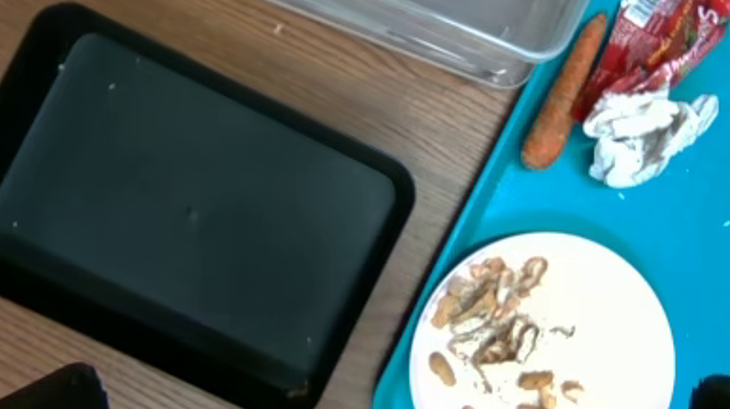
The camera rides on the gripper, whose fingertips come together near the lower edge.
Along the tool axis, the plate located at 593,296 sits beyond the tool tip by 11.1 in.
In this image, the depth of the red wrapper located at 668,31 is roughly 17.3 in.
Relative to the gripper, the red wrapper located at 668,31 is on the right.
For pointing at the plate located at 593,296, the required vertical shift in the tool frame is down.
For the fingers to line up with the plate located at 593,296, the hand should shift 5.4 in to the right.
